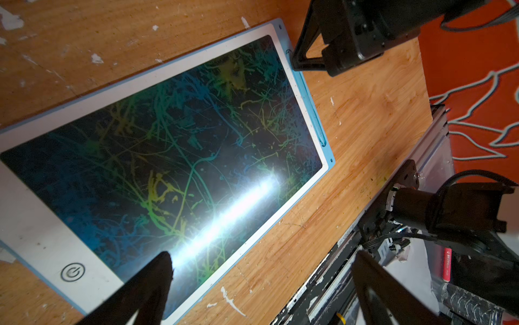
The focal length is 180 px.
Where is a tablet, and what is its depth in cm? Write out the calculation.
Pixel: (173, 163)
Opposite edges: (121, 81), (207, 291)
Apparent size = sqrt((207 - 121)^2 + (291 - 81)^2) = 227 px
Real size ≈ 19.5 cm
Depth = focal length * real size / apparent size = 180 * 19.5 / 227 = 15.5 cm
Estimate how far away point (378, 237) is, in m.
0.312
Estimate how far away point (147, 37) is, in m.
0.150
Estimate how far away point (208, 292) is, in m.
0.189
